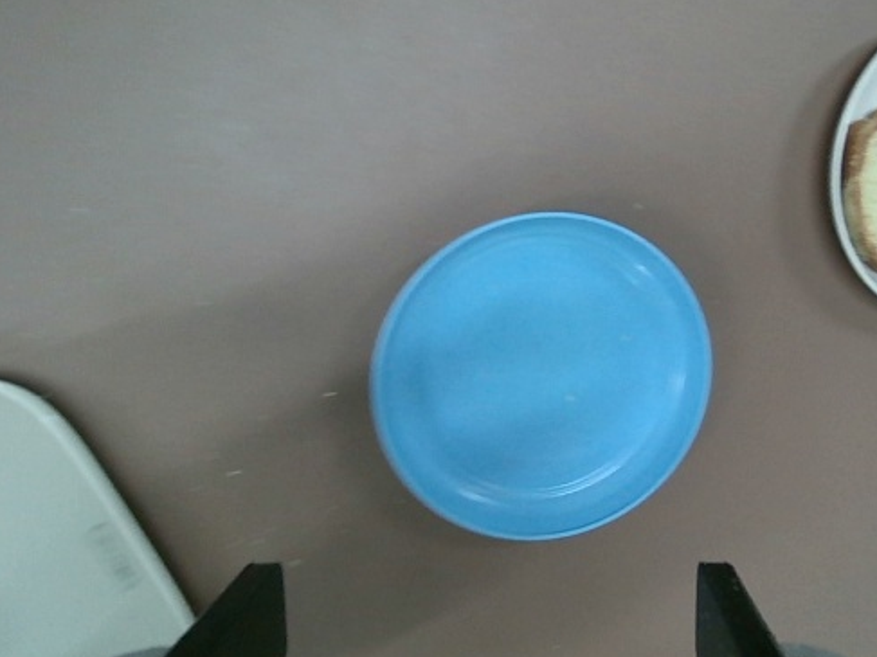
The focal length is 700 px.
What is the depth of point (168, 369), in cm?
38.8
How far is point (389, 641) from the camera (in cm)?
45.0
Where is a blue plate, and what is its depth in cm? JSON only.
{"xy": [541, 368], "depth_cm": 42.4}
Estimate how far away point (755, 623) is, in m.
0.121
